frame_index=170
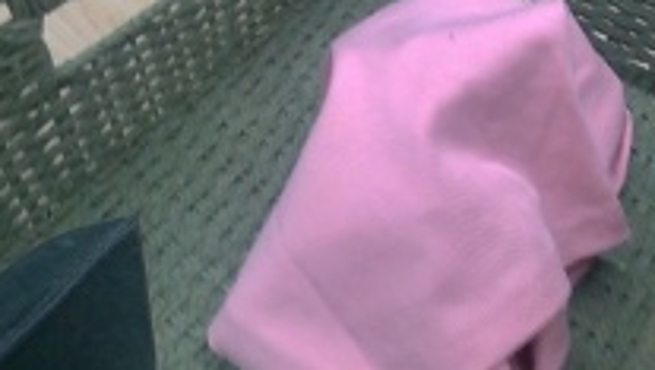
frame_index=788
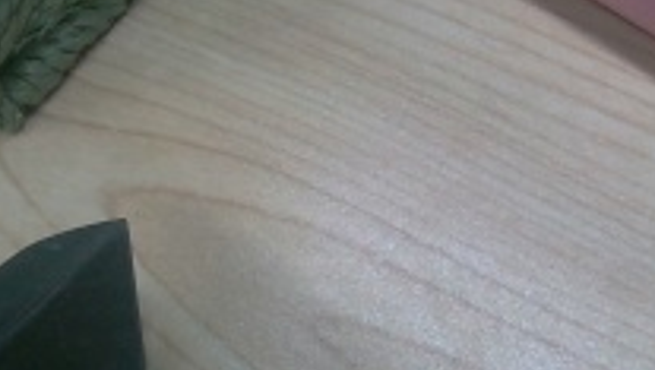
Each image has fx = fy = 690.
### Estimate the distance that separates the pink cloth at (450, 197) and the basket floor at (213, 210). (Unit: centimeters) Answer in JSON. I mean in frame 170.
{"answer_cm": 13.9}

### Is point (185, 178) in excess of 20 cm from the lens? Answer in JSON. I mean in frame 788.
{"answer": false}

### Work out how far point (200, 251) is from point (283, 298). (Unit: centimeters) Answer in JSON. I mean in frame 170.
{"answer_cm": 8.0}

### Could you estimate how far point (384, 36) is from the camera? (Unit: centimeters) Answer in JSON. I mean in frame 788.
{"answer_cm": 12.2}

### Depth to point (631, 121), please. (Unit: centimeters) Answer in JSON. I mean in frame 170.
{"answer_cm": 32.0}

